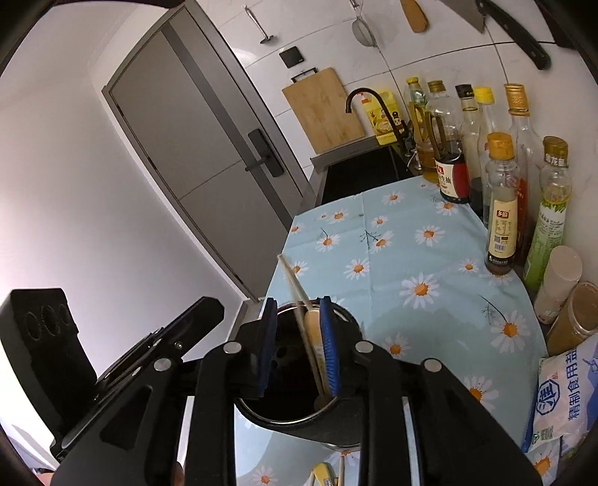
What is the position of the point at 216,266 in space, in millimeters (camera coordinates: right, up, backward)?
(-629, -145, -1727)

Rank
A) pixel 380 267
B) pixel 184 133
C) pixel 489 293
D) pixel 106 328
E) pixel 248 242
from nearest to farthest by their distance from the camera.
pixel 489 293 < pixel 380 267 < pixel 106 328 < pixel 184 133 < pixel 248 242

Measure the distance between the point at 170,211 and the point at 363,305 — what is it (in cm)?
153.8

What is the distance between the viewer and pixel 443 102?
11.90 inches

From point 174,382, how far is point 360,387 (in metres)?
0.066

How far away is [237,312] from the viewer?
1848 millimetres

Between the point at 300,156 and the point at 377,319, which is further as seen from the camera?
the point at 300,156

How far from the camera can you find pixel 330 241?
0.526m

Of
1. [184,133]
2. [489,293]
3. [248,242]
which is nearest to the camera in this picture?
[489,293]

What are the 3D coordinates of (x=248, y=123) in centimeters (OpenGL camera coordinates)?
(-24.2, 63.4, -102.8)

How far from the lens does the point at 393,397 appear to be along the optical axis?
0.176ft

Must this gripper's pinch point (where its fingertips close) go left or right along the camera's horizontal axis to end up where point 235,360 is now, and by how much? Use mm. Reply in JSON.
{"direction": "left", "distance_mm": 23}

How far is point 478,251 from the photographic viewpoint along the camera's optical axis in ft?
0.957

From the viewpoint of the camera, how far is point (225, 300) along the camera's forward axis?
1.760 metres

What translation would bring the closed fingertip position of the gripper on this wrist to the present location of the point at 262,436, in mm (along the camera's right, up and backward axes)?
(-48, -224, -107)

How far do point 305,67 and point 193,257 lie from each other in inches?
56.09

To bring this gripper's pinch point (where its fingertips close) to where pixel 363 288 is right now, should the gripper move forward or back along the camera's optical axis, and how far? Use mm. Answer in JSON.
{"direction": "forward", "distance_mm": 244}

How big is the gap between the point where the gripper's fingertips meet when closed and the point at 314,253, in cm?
39.5

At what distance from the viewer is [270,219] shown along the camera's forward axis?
4.562 ft

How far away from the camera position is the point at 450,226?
1.202ft

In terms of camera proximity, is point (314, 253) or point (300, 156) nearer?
point (314, 253)

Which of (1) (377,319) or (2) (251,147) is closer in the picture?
(1) (377,319)

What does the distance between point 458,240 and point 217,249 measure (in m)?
1.572

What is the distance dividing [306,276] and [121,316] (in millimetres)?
1163

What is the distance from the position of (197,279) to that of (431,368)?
1700 mm

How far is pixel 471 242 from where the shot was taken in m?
0.312

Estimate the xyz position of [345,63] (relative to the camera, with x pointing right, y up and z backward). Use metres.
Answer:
(0.215, 0.806, -0.743)
